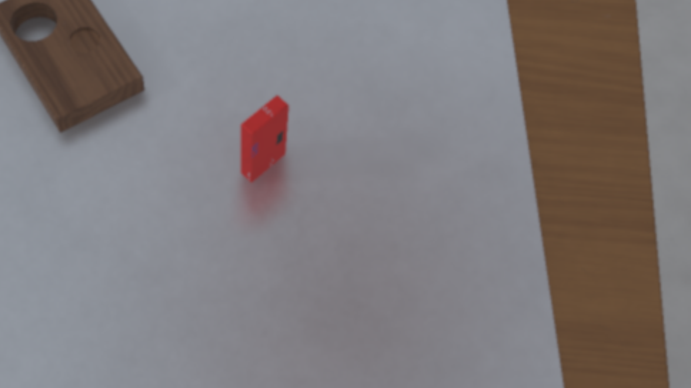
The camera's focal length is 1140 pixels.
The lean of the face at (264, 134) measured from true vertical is 1 degree.
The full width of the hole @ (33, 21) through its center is 1.1 in.
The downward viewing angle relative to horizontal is 63 degrees.
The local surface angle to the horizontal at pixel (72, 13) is 0 degrees.
